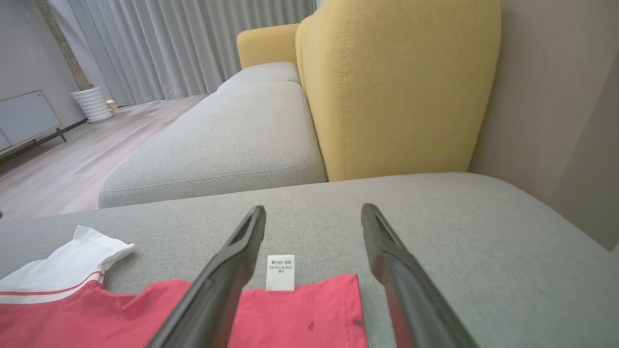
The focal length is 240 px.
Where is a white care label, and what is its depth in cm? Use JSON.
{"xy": [281, 272], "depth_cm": 22.3}
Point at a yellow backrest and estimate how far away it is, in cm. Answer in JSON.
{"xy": [397, 87], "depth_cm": 40.7}
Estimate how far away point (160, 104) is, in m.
3.200
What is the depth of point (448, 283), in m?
0.220
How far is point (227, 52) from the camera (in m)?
3.182
